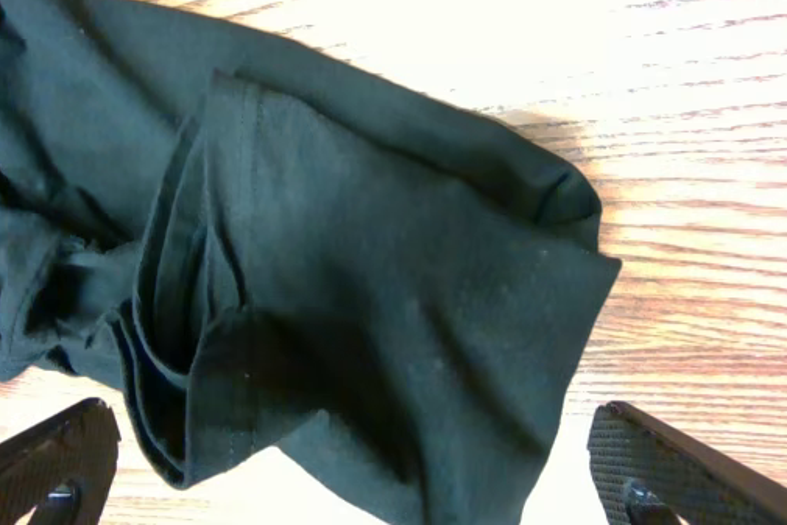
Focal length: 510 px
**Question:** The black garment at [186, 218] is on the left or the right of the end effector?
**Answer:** Hmm, left.

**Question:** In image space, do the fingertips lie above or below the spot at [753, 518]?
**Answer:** The fingertips appear above the spot at [753, 518] in the shot.

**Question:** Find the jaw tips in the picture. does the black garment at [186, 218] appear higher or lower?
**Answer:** In the picture, the black garment at [186, 218] appears higher than the jaw tips.

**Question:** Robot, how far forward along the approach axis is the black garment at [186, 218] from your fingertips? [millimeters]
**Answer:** Around 136 millimeters to go.

